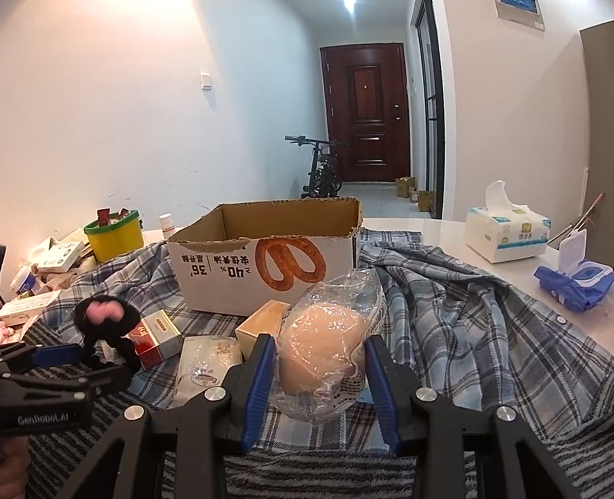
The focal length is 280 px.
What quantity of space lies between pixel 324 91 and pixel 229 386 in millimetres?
4250

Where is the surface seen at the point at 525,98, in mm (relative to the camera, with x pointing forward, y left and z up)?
(979, -1152, 844)

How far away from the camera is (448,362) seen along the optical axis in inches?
7.14

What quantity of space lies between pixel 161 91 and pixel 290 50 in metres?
1.953

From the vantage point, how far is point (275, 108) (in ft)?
6.868

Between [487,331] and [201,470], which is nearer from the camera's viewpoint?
[201,470]

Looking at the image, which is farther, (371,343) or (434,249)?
(434,249)

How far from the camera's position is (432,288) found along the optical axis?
0.281 metres

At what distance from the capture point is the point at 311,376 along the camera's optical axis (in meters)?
0.101

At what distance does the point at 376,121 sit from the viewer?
3.631 metres

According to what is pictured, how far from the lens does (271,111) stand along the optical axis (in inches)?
79.54

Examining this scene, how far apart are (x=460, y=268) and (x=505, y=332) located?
122 mm

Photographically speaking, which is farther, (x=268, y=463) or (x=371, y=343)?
(x=268, y=463)

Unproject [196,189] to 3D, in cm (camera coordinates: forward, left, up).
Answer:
(125.8, 53.5, 29.4)

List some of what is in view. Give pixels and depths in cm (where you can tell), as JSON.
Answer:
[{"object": "tissue box", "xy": [505, 234], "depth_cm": 32.8}, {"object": "clear plastic bag", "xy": [326, 343]}]

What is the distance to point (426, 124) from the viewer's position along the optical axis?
2.607m

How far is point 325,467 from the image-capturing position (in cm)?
12.2

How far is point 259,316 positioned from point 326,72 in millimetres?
4210
